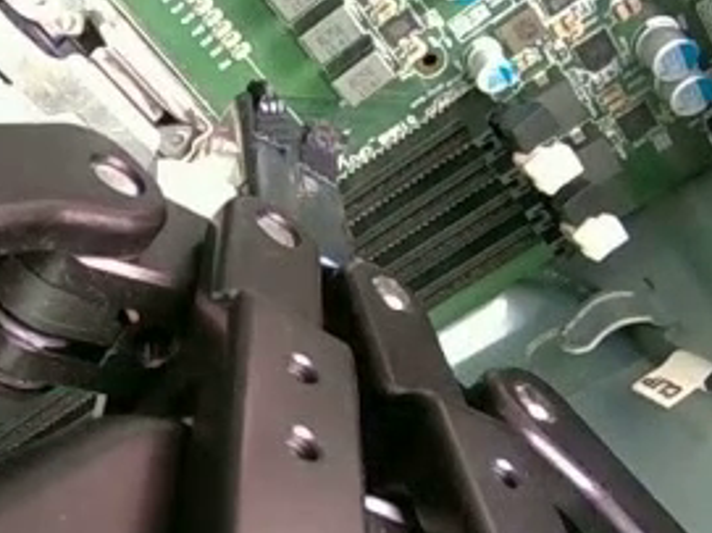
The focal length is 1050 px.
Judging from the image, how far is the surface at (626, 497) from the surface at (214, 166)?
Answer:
106mm
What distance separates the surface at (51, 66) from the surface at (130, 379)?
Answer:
80mm
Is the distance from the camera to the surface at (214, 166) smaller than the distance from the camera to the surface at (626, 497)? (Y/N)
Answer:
N
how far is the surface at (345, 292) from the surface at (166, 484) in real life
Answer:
55mm
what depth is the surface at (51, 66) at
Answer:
181mm
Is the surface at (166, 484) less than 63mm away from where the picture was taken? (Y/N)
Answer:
N
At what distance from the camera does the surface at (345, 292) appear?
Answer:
137mm
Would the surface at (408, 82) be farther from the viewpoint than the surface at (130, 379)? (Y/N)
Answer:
Y
